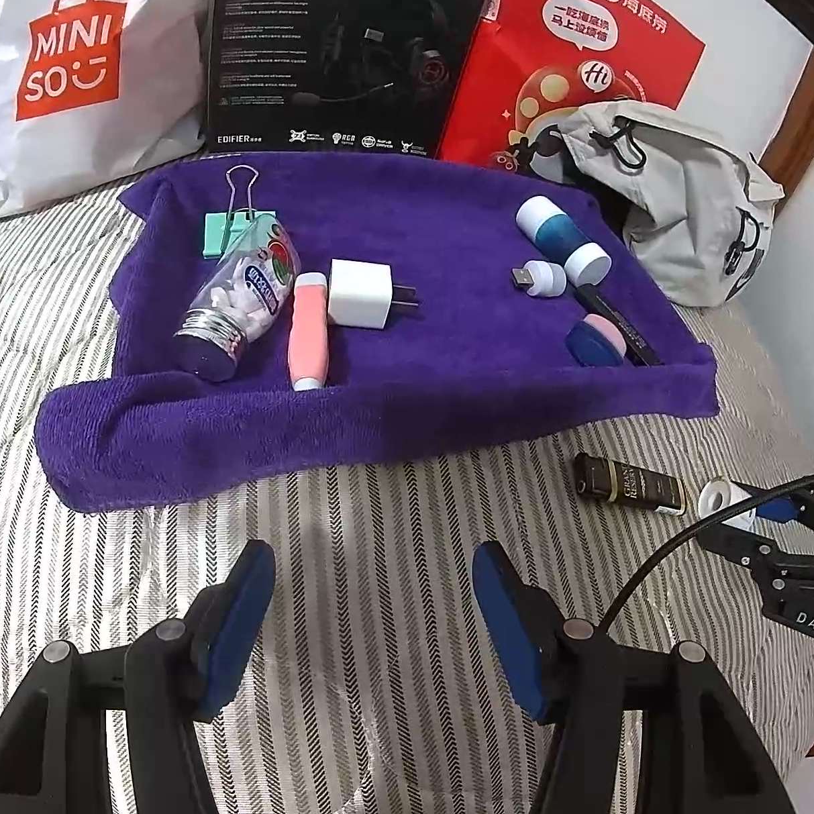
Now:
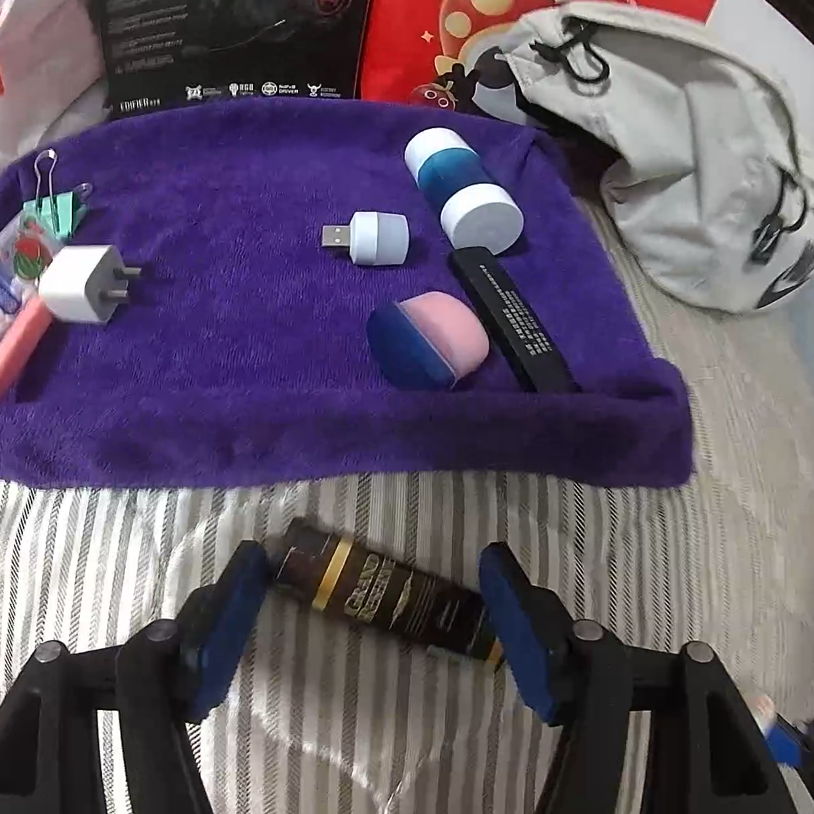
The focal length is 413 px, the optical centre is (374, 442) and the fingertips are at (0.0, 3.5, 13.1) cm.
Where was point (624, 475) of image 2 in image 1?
[693, 411]
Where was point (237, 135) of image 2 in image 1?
[388, 185]
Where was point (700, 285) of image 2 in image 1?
[693, 292]
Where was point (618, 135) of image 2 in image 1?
[648, 202]
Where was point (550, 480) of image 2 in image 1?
[664, 417]
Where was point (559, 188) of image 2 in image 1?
[614, 238]
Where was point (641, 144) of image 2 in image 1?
[661, 206]
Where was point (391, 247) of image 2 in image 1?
[558, 285]
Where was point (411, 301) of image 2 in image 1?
[587, 320]
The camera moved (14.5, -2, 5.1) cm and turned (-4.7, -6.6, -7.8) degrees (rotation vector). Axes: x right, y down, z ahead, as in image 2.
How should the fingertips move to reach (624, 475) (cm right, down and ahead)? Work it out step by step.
In image 1: (693, 411)
Lens distortion: too large to triangulate
Depth ≈ 13.7 cm
Right of the camera ≈ 9.6 cm
Down from the camera ≈ 1.3 cm
Offset = (right, down, depth) - fingertips = (9.6, 1.3, 13.7) - (0.0, 3.5, 13.1) = (9.6, -2.2, 0.6) cm
If I closed now, would that point be between the fingertips? no
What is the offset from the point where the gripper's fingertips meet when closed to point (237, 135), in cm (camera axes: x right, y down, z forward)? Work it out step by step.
In image 1: (388, 185)
Lens distortion: too large to triangulate
Depth ≈ 18.2 cm
Right of the camera ≈ -8.0 cm
Down from the camera ≈ -17.9 cm
Offset = (right, down, depth) - fingertips = (-8.0, -17.9, 18.2) - (0.0, 3.5, 13.1) = (-8.0, -21.4, 5.1) cm
If I closed now, would that point be between the fingertips? no
